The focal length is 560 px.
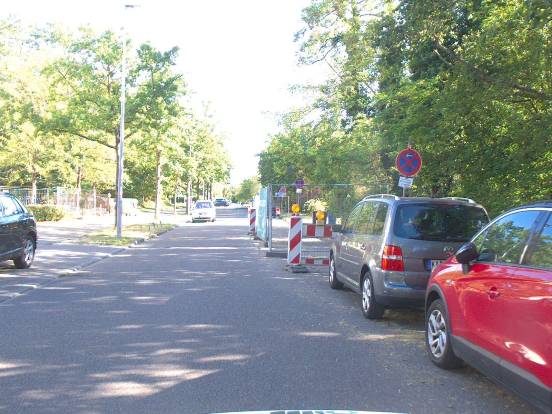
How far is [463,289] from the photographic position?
4.80m

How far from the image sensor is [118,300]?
29.0 ft

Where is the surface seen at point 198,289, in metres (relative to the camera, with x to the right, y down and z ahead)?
(-1.36, 1.38, 9.83)

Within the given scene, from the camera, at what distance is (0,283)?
10.3 m

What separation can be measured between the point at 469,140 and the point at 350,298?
5.98m

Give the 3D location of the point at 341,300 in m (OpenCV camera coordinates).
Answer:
(1.05, 1.43, 8.95)

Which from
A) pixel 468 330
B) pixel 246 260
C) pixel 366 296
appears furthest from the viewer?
pixel 246 260

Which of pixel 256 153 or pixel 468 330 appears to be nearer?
pixel 468 330

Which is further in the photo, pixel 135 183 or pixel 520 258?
pixel 135 183

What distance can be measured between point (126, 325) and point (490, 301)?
14.9 ft

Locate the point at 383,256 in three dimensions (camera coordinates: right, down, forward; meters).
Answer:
(1.38, 0.60, 7.08)

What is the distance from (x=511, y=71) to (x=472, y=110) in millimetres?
3461

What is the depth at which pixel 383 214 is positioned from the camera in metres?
7.15

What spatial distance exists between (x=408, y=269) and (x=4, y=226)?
7921 millimetres

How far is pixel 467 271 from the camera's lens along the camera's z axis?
4913mm

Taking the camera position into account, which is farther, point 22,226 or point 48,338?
point 22,226

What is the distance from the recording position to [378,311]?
7.36 meters

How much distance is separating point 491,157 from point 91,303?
1007 centimetres

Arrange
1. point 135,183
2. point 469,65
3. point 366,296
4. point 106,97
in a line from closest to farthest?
point 366,296, point 469,65, point 106,97, point 135,183

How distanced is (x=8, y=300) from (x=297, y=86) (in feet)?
74.9

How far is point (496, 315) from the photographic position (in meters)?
4.21

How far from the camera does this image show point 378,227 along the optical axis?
24.7ft

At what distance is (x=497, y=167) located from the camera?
12.3 m
